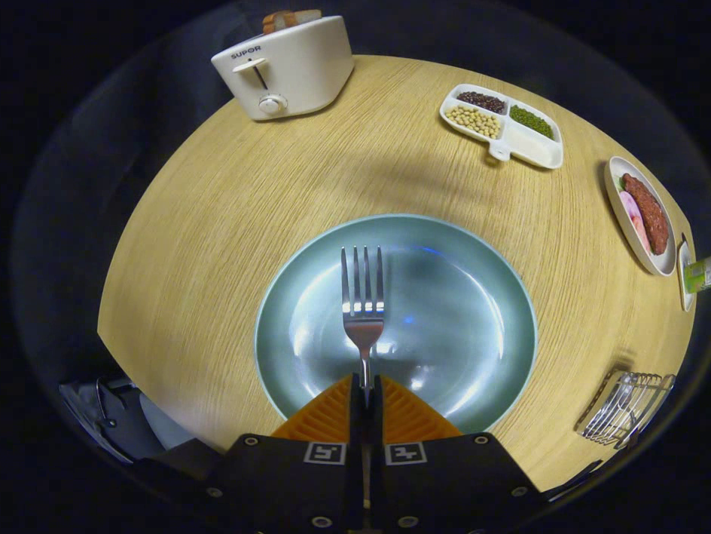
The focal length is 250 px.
What's the distance from my viewpoint to the steel fork at pixel (362,303)? Measure in inches. Close to 7.0 in.
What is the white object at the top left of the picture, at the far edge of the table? It is a toaster.
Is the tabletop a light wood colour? Yes, it is.
Looking at this photo, is the round pale blue-green plate at pixel (476,299) farther from the camera than the round wooden table at pixel (219,222)? Nope.
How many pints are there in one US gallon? Eight pints
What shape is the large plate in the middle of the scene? Round
What distance separates the surface at (572,296) from the camera? Measure in inches. I'd estimate 6.8 in.
